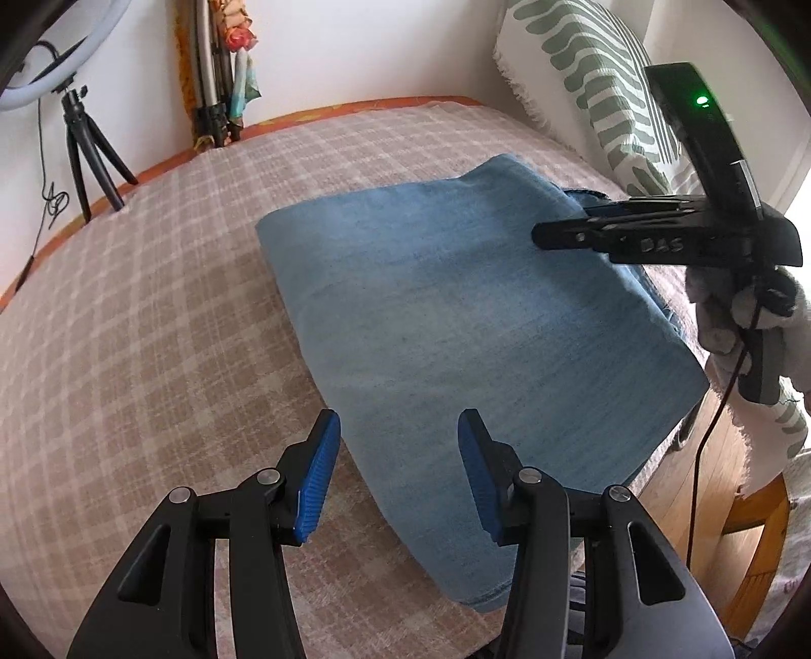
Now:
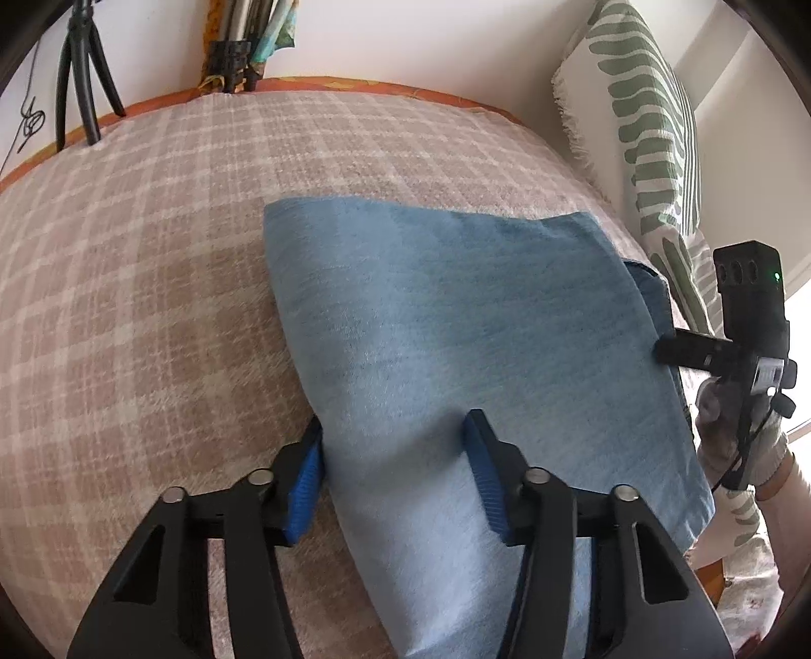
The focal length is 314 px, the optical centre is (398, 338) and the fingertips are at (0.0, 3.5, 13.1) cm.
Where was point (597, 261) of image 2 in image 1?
[513, 191]
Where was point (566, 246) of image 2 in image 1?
[483, 188]
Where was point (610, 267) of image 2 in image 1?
[529, 193]
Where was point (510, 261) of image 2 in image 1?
[434, 211]
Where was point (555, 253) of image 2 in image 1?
[474, 196]
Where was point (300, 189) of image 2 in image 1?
[291, 204]
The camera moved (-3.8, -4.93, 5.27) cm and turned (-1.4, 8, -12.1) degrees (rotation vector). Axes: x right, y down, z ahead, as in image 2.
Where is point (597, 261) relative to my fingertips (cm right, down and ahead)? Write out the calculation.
In image 1: (513, 191)
Lens distortion: too large to triangulate
Estimated depth: about 16.7 cm
Right of the camera: about 12.7 cm
Down from the camera: about -4.9 cm
From the fingertips = (right, down, depth) - fingertips = (12.7, -4.9, 16.7) - (0.0, 3.5, 13.1) = (12.7, -8.4, 3.6) cm
Is that point where the fingertips would close? no
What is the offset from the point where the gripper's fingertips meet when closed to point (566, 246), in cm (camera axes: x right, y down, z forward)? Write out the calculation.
In image 1: (483, 188)
Lens distortion: large, but it mostly cancels out here
Without the rotation = (483, 188) rotated by (1.4, -8, 12.1) degrees = (468, 200)
Parallax in x = 468 - 566 = -98 px
Pixels from centre = 468 - 398 = 70 px
Depth = (focal length * move right - pixels from centre * move ahead) / parallax = (314 * (-3.8) - 70 * 5.27) / (-98) = (-1193.2 - 368.9) / (-98) = -1562.1 / (-98) = 15.9 cm
Right of the camera: about 9.9 cm
Down from the camera: about -5.4 cm
From the fingertips = (right, down, depth) - fingertips = (9.9, -5.4, 15.9) - (0.0, 3.5, 13.1) = (9.9, -8.9, 2.8) cm
Is that point where the fingertips would close? no
